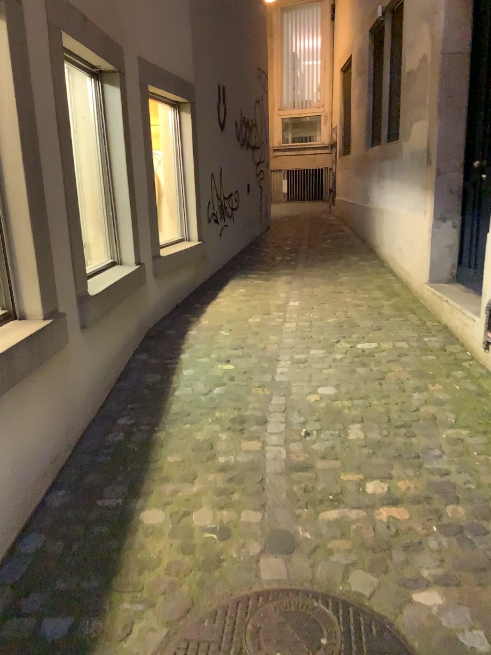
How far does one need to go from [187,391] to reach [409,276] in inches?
96.5

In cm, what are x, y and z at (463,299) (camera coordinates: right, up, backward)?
(147, 14, -366)

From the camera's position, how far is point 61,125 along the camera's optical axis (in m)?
2.32

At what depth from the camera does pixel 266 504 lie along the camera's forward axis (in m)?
2.03

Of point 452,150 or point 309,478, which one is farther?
point 452,150

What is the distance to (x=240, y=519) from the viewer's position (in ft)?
6.41

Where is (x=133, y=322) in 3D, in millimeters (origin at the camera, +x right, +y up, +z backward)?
(-708, -13, -3453)

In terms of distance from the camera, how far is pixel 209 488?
2121mm

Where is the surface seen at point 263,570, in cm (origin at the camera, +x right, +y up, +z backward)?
(6, -79, -172)

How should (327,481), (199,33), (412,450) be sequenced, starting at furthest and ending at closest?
(199,33) → (412,450) → (327,481)

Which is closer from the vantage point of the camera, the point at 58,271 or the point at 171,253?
the point at 58,271

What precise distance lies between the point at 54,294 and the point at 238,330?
66.5 inches

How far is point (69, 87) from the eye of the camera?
296 cm

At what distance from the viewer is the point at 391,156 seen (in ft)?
16.2

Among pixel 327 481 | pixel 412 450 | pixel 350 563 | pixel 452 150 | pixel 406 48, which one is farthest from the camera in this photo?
pixel 406 48

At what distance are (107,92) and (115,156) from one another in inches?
15.0

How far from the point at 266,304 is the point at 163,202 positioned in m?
1.18

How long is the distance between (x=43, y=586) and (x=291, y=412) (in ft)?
4.48

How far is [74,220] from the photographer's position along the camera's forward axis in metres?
2.43

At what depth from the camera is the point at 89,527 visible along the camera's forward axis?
192cm

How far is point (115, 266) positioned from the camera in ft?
11.3

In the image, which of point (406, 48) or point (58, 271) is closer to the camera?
point (58, 271)

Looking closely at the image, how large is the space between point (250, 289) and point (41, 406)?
9.60 feet
